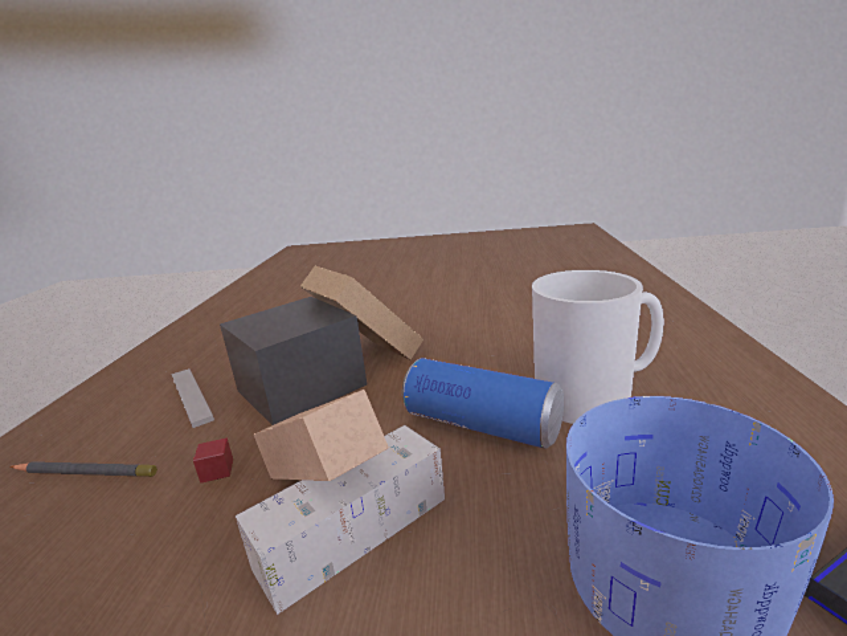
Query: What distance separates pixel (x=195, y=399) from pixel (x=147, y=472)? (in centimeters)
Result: 11.9 centimetres
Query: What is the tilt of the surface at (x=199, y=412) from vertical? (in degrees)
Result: 89°
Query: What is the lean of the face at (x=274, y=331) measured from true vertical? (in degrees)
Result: 90°
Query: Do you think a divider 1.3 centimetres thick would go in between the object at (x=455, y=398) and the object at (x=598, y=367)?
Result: no
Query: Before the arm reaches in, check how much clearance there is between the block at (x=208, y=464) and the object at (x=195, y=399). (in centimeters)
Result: 7.2 centimetres
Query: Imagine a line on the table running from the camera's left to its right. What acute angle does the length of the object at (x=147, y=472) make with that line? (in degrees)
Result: 8°
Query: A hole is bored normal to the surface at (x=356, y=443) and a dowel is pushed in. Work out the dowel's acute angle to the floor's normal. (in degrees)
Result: 59°
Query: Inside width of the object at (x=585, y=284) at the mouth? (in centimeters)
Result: 8.0 centimetres
